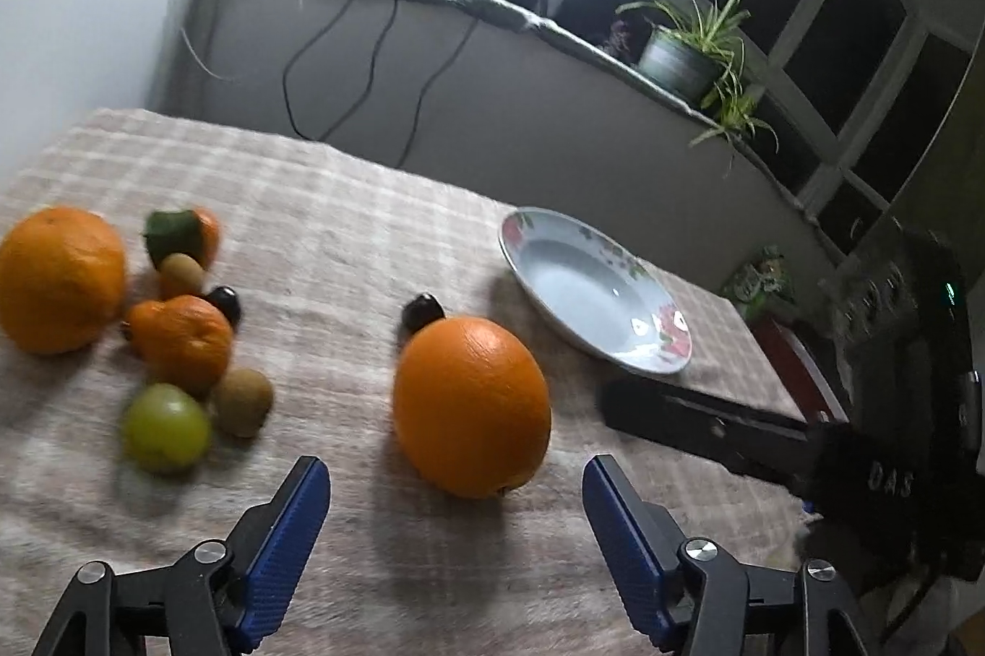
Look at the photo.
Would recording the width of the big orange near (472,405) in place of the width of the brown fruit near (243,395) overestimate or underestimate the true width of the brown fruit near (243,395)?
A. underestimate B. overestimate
B.
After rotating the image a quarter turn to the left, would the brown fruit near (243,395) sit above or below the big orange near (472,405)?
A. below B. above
A.
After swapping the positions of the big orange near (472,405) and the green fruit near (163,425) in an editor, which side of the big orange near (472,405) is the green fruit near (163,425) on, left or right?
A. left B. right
B.
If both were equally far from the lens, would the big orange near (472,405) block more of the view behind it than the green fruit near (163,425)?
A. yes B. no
A.
